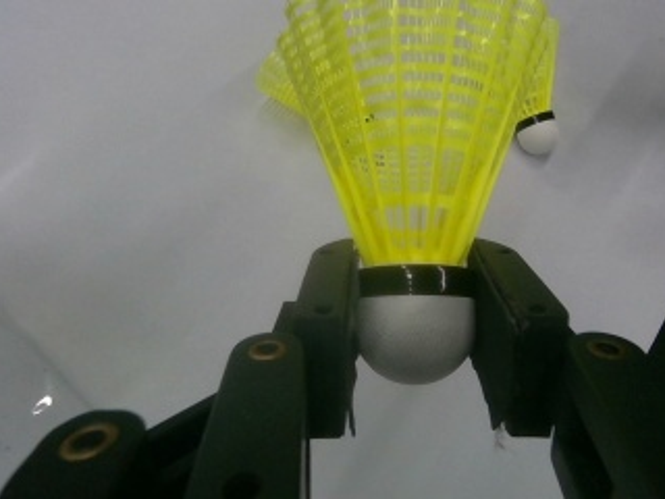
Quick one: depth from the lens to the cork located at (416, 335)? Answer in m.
0.09
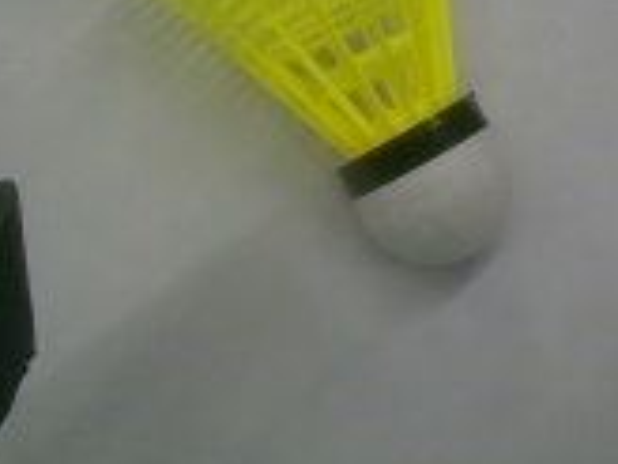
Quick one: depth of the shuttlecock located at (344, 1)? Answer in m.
0.13
